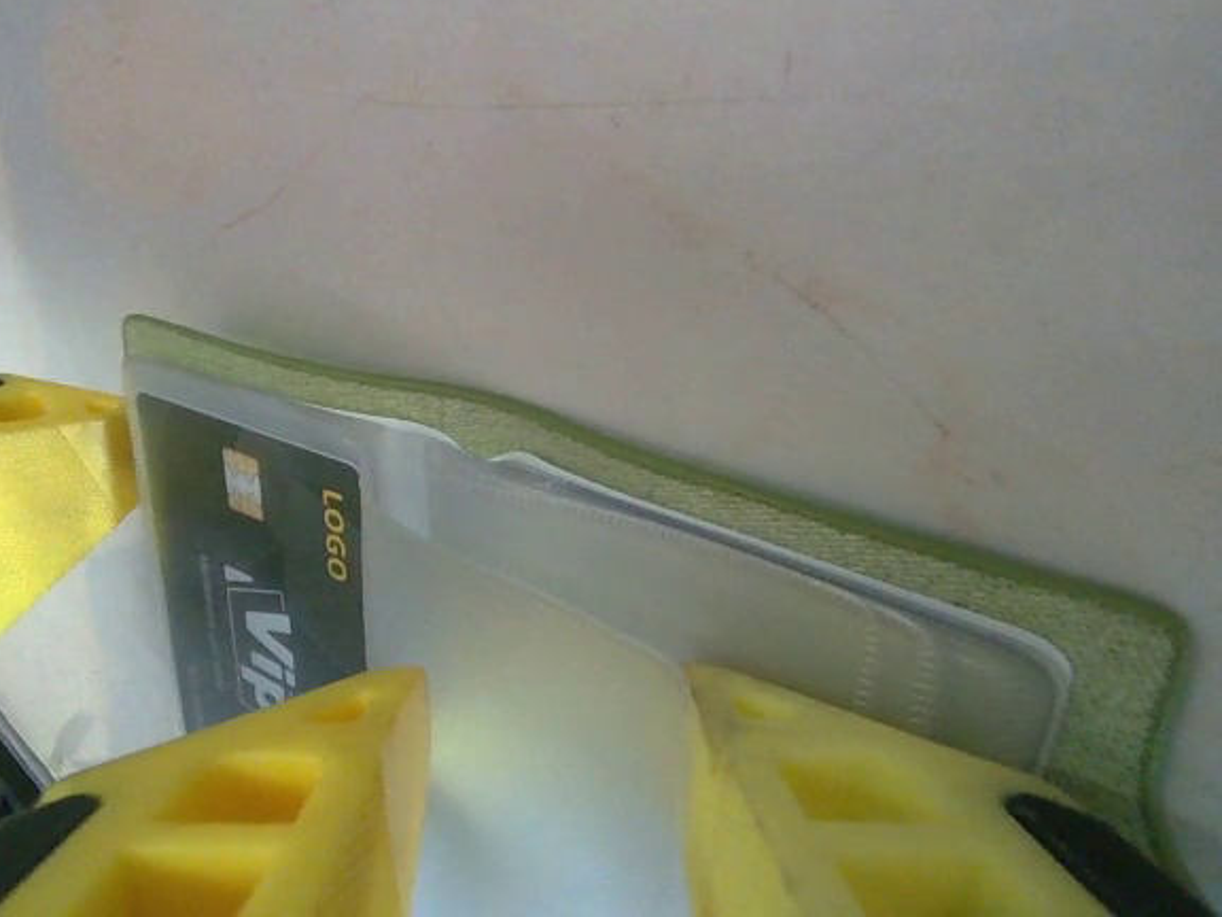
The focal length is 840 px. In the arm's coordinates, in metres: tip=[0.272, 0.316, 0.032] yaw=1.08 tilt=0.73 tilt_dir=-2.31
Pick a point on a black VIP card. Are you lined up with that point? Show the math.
Black VIP card: at (253, 512)
Where the gripper would land if it went straight down: (637, 642)
Gap right in the image ≈ -0.063 m
Gap up in the image ≈ 0.004 m
Image right, in the arm's axes = (cos(yaw), sin(yaw)) = (cos(1.08), sin(1.08)) = (0.471, 0.882)
Image up, in the arm's axes = (-sin(yaw), cos(yaw)) = (-0.882, 0.471)
Move = gap right · image right + gap up · image up = -0.063 · (0.471, 0.882) + 0.004 · (-0.882, 0.471) = (-0.033, -0.054) m
Target = tip + move = (0.272, 0.316) + (-0.033, -0.054) = (0.239, 0.262) m
Distance to move = √((-0.033)² + (-0.054)²) = 0.063 m
Lined up (within 0.02 m)? 0.063 ≥ 0.02, so no
